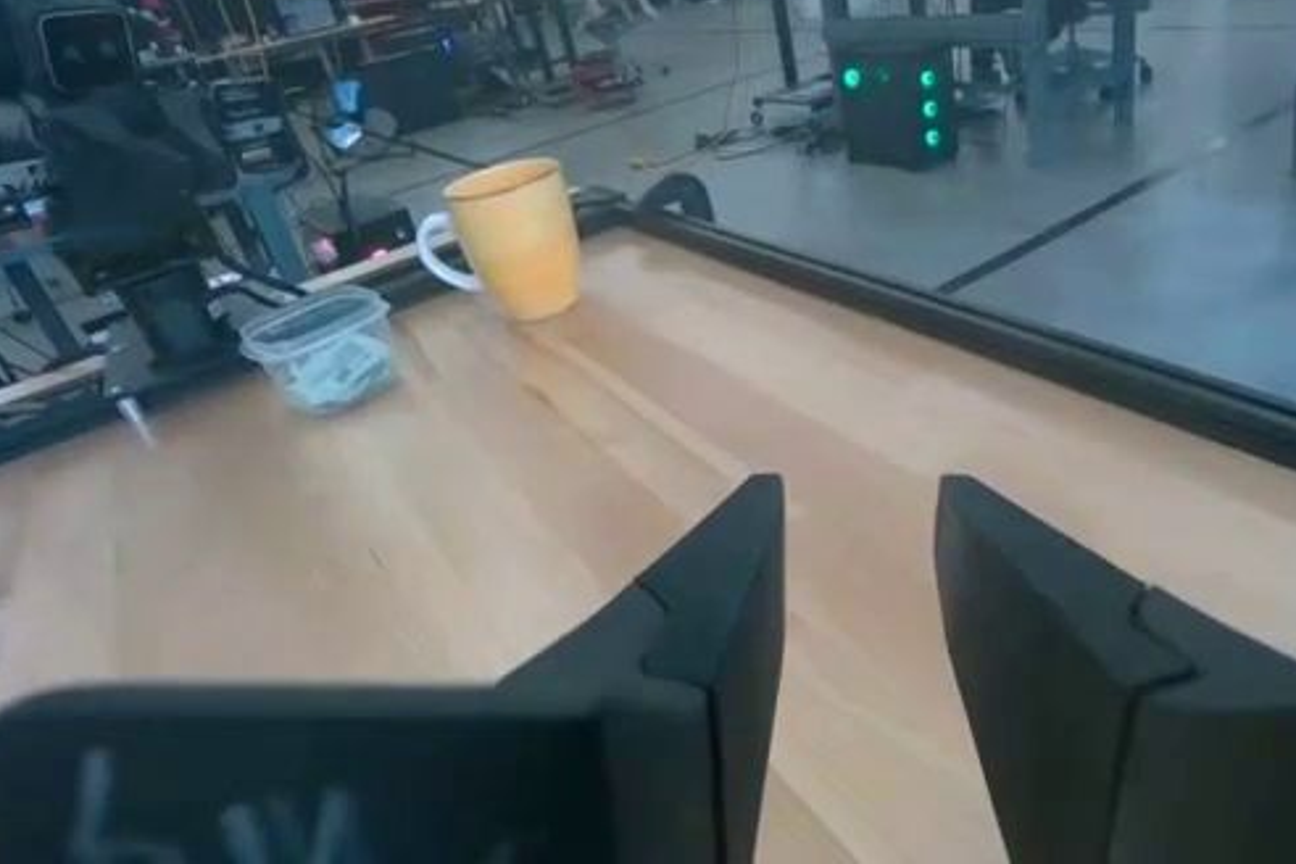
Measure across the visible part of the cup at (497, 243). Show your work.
Physical size ≈ 11.3 cm
Edges: (481, 171), (514, 318)
Size in pixels = √((514 - 481)² + (318 - 171)²) = 151 px
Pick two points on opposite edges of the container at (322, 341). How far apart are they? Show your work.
Physical size ≈ 7.7 cm
Edges: (306, 300), (342, 407)
Size in pixels = √((342 - 306)² + (407 - 300)²) = 113 px
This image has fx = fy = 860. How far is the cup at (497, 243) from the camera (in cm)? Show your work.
Depth = focal length · physical size / size in pixels = 860 · 11.3 / 151 = 64.4 cm
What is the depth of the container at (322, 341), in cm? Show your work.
Depth = focal length · physical size / size in pixels = 860 · 7.7 / 113 = 58.6 cm
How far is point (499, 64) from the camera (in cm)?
420.6
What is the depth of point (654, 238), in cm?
76.4
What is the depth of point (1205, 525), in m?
0.338
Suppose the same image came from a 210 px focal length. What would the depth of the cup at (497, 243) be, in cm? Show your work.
Depth = focal length · physical size / size in pixels = 210 · 11.3 / 151 = 15.7 cm
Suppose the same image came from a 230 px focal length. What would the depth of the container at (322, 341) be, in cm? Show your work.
Depth = focal length · physical size / size in pixels = 230 · 7.7 / 113 = 15.7 cm
